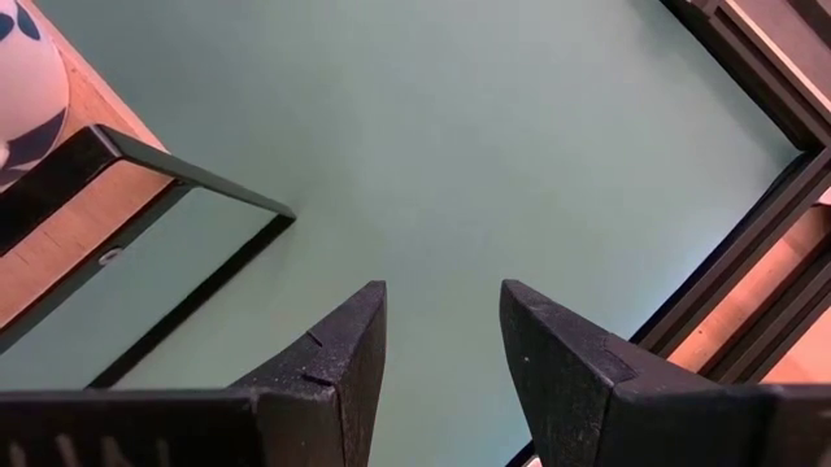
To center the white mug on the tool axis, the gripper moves 116 mm left and 57 mm up.
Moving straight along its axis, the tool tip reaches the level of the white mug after 28 mm.
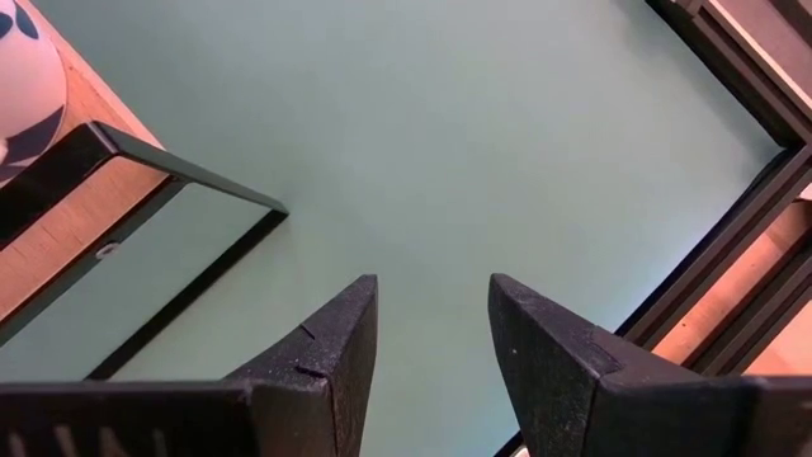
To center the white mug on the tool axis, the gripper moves 116 mm left and 57 mm up.
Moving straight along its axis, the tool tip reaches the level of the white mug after 28 mm.
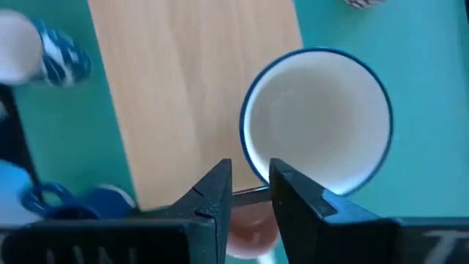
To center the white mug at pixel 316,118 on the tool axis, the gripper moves 46 mm right and 7 mm up.
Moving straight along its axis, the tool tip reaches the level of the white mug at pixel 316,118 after 61 mm.
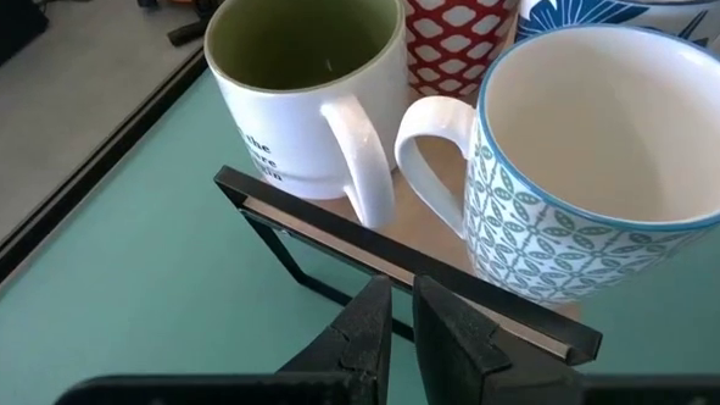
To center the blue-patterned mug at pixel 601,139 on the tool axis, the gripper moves 84 mm right and 33 mm up.
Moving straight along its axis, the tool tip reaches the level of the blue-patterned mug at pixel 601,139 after 63 mm.
